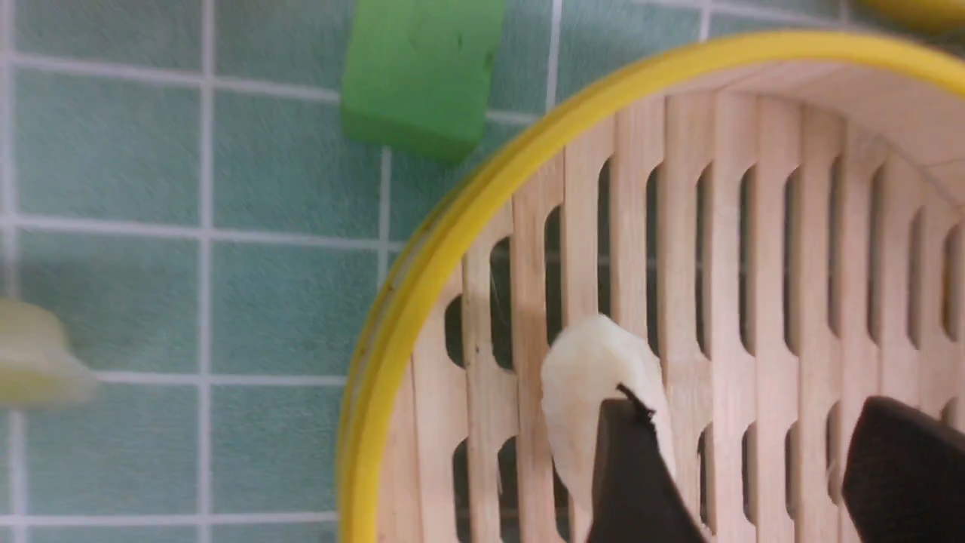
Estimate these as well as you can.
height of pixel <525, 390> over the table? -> ~2.8 cm
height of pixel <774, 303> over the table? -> ~2.9 cm
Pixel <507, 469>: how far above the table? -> ~2.9 cm
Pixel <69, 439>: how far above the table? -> ~0.0 cm
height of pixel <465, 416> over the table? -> ~3.1 cm
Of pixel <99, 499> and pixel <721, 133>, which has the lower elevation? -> pixel <99, 499>
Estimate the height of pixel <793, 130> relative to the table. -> ~2.8 cm
